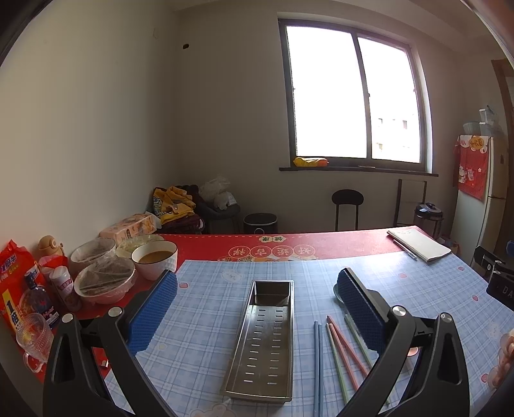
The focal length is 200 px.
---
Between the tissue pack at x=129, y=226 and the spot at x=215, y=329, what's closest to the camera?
The spot at x=215, y=329
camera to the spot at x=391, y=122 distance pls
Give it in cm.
About 131.7 cm
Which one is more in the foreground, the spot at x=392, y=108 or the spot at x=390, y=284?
The spot at x=390, y=284
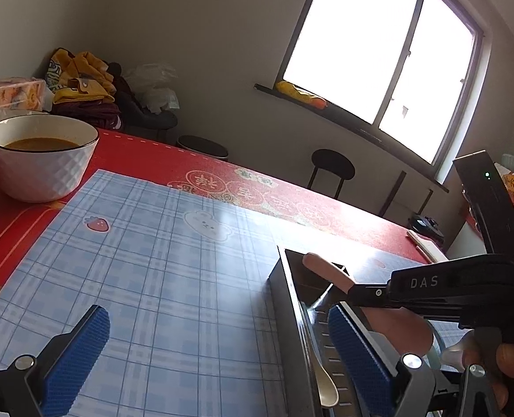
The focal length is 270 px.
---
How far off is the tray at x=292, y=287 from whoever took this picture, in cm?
About 22.7 cm
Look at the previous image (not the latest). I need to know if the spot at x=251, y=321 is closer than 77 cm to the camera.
Yes
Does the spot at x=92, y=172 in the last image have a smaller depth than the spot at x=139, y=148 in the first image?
Yes
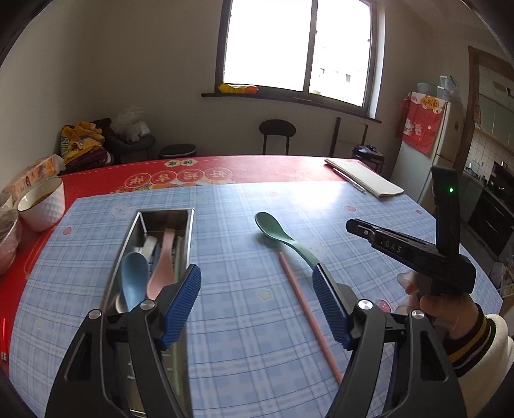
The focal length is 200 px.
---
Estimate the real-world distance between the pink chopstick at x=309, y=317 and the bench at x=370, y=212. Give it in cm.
About 31.2 cm
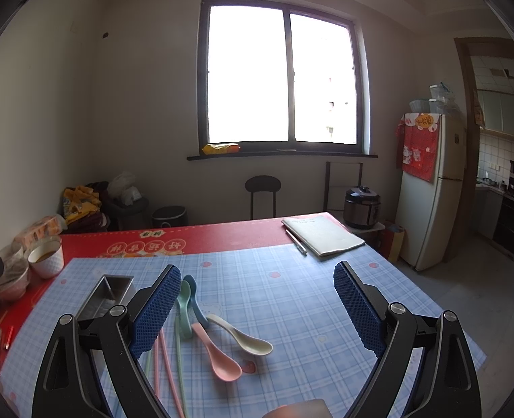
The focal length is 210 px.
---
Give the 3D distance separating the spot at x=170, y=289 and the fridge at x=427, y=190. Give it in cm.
About 182.3 cm
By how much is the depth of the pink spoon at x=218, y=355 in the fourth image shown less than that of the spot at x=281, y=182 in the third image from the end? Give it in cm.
36.4 cm
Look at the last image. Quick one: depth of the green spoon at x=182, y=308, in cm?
About 34.3 cm
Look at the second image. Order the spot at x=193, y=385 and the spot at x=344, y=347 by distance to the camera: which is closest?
The spot at x=344, y=347
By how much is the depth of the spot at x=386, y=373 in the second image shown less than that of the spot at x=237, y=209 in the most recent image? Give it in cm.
143.0 cm
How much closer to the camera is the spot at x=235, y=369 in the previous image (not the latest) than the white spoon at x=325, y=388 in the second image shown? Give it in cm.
3.4 cm
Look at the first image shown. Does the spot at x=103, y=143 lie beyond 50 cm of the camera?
Yes
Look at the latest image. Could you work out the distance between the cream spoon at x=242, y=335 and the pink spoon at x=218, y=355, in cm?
About 5.5 cm
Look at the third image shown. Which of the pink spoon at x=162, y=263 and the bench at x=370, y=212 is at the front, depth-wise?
The pink spoon
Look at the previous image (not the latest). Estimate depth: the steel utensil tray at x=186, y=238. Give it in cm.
About 23.6 cm
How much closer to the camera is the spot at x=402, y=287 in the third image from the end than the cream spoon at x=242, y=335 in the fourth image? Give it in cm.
15.8 cm
